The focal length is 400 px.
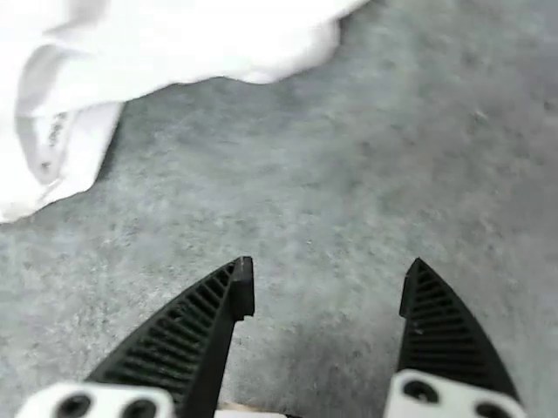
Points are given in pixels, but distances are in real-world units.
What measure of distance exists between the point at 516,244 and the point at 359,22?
0.14 meters

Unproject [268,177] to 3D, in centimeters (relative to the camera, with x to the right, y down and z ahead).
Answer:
(0.0, -1.4, 20.5)

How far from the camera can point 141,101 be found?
200mm

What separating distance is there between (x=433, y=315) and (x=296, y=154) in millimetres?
121

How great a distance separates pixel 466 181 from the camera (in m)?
0.20

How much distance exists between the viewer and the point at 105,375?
8.1 centimetres

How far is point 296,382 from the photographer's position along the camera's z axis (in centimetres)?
22.1

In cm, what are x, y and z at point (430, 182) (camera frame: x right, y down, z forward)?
(8.3, -1.1, 20.5)

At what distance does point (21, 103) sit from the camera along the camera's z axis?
0.543 ft

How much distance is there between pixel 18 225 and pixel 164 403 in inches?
7.09

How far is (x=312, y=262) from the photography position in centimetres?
21.1

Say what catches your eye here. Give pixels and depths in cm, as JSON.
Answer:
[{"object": "white shirt", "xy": [132, 52], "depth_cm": 16.2}]

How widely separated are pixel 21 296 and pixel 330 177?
17.8 centimetres

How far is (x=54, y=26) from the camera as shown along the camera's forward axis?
5.72 inches

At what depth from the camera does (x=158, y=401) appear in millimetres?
72
